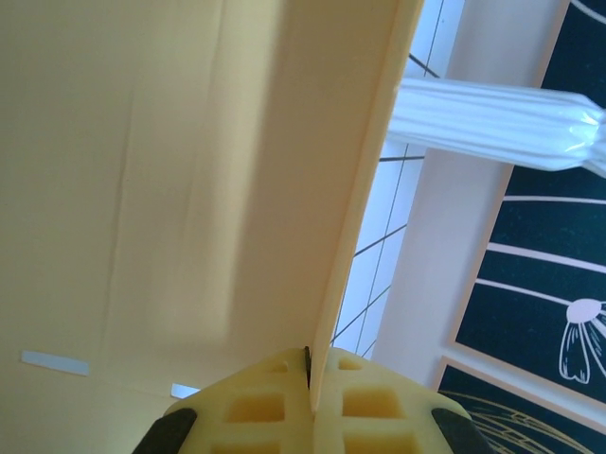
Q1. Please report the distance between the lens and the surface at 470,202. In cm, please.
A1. 53.8 cm

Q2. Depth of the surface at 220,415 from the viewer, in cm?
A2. 6.1 cm

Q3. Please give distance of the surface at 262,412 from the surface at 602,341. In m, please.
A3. 0.592 m

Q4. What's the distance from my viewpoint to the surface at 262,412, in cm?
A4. 7.1 cm

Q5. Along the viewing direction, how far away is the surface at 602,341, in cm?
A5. 48.9 cm

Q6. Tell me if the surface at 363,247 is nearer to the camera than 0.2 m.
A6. nope

